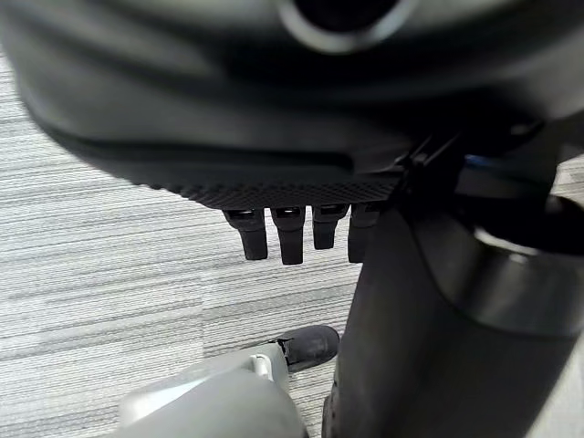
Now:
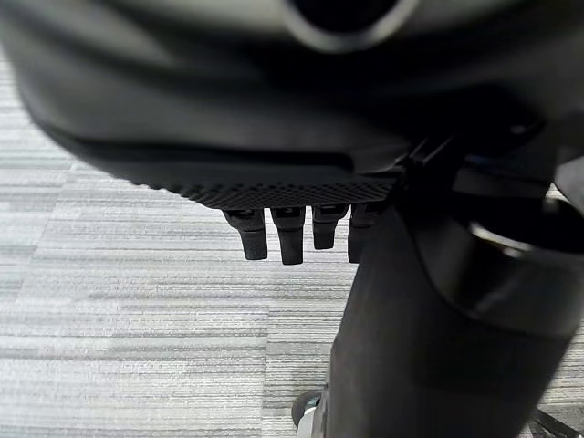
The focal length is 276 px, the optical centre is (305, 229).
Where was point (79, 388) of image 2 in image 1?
[16, 385]
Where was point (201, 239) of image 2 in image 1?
[120, 223]
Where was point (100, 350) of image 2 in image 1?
[30, 347]
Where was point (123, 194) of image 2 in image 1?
[29, 190]
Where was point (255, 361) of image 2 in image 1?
[193, 329]
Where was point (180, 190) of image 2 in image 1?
on the gripper
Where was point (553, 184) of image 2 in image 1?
on the gripper
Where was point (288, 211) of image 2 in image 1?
on the gripper
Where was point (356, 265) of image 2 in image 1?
hidden
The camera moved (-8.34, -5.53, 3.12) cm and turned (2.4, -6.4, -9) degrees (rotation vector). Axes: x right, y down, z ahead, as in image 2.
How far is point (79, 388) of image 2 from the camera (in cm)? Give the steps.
Match in image 1: (16, 385)
Lens distortion: too large to triangulate
Depth by eye ≈ 42.7 cm
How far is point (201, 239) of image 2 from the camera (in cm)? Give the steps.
Match in image 1: (120, 223)
Lens distortion: small
Corrected for the turn = (120, 223) rotated by (-2.4, 6.4, 9) degrees = (164, 210)
Parallax in x = 164 - 201 = -37 px
Pixels from centre = 164 - 305 = -141 px
Depth = (focal length × move right - pixels from centre × move ahead) / parallax = (276 × (-8.34) - (-141) × 3.12) / (-37) = (-2301.84 - (-439.92)) / (-37) = -1861.92 / (-37) = 50.3 cm
